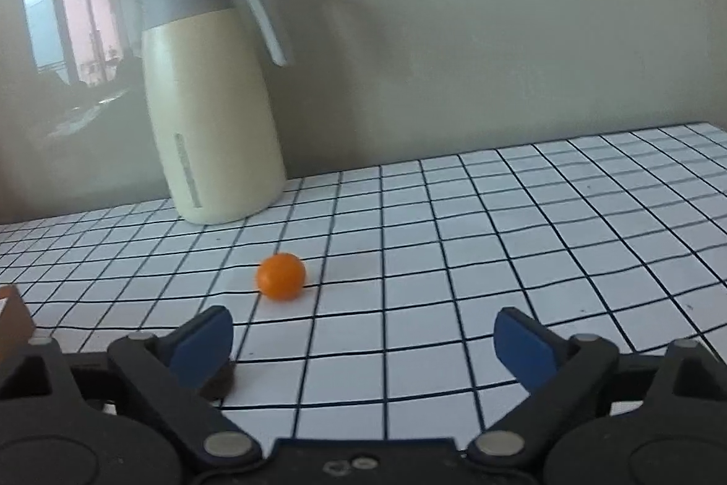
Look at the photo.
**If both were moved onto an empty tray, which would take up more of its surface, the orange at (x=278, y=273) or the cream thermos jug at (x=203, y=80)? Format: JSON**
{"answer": "the cream thermos jug"}

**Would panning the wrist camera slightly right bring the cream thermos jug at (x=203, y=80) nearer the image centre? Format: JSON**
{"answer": "no"}

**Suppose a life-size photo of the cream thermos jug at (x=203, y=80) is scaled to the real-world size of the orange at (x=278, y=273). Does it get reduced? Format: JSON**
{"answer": "yes"}

